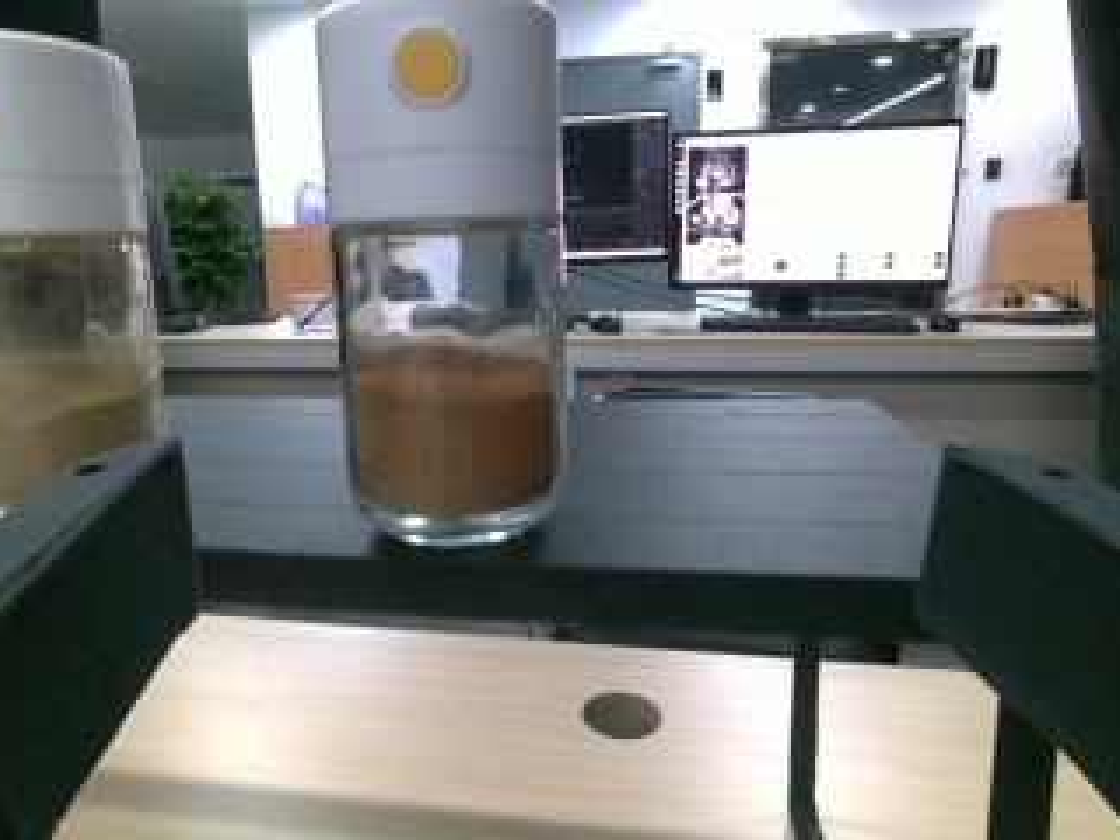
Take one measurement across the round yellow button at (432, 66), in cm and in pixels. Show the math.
Physical size ~ 1.5 cm
Edge pixels: (393, 66), (463, 66)
Apparent size = 463 - 393 = 70 px
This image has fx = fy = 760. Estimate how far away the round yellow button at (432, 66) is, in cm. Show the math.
Distance = focal length * physical size / apparent size = 760 * 1.5 / 70 = 16.3 cm
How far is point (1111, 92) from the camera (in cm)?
105.6
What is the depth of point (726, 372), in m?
1.52
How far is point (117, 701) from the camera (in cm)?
7.7
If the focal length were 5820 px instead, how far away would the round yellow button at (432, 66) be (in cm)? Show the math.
Distance = focal length * physical size / apparent size = 5820 * 1.5 / 70 = 124.7 cm
